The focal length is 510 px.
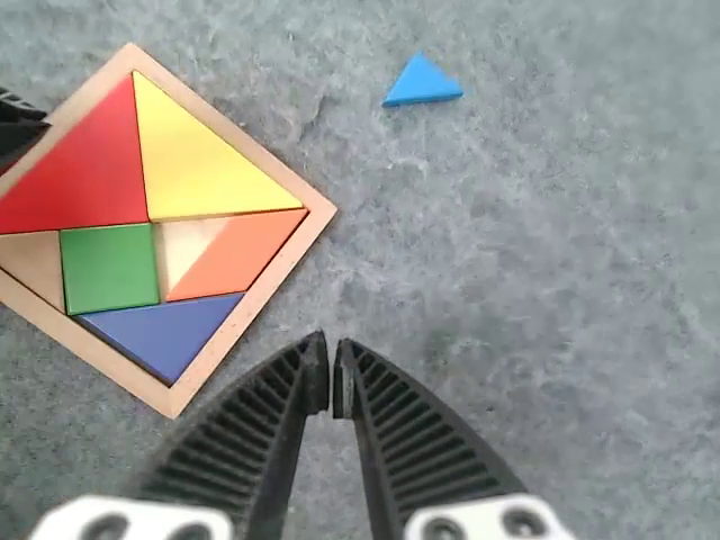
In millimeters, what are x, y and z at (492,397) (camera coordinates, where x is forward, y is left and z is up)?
(262, -63, -66)

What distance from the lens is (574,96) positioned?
0.304m

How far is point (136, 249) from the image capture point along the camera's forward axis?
9.11 inches

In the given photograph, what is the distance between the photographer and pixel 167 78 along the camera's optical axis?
24.7 cm

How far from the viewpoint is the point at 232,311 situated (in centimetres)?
23.8

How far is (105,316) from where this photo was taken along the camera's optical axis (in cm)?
22.5

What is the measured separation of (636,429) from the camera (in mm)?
280

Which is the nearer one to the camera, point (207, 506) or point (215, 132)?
point (207, 506)

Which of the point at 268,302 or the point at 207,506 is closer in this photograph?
the point at 207,506

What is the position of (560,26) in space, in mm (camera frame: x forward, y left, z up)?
(312, -117, 150)

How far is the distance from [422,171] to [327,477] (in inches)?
6.33

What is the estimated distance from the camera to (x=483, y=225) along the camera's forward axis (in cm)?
27.5

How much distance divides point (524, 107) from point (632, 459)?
8.07 inches

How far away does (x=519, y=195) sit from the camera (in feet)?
0.930

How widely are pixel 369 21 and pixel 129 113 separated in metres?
0.135

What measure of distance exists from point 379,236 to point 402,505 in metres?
0.188

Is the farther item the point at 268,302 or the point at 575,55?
the point at 575,55
